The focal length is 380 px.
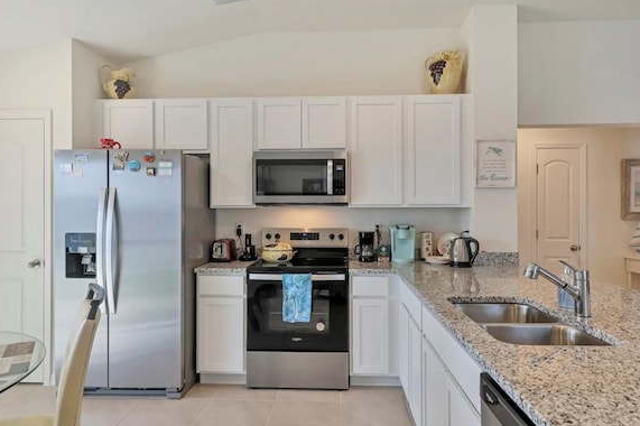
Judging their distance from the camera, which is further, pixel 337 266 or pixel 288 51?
pixel 288 51

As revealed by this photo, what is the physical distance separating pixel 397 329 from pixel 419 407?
0.80 metres

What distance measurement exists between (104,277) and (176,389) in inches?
36.8

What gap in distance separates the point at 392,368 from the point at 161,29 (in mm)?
3148

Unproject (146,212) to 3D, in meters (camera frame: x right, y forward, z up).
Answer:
(-1.22, 2.70, 0.00)

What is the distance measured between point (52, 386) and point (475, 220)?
3.48 m

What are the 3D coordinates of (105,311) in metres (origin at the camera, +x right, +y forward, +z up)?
(-1.51, 2.69, -0.69)

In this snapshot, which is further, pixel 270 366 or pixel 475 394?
pixel 270 366

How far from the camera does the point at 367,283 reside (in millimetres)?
2786

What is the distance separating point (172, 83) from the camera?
344 cm

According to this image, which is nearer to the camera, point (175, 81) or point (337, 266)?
point (337, 266)

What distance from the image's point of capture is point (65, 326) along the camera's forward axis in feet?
9.00

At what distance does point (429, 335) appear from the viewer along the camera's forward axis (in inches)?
70.7

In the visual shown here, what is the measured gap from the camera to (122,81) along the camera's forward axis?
126 inches

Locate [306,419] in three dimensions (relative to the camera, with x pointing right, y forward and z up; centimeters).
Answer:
(-8, 238, -131)

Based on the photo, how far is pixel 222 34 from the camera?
328 cm

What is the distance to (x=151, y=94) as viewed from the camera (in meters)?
3.46

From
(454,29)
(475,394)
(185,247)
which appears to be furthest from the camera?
(454,29)

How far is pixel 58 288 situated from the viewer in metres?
2.74

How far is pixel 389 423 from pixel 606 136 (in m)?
4.09

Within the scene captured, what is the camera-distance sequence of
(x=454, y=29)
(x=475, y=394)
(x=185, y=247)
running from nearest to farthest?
(x=475, y=394)
(x=185, y=247)
(x=454, y=29)

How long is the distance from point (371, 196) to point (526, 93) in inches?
60.6

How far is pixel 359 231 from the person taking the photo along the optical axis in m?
3.35
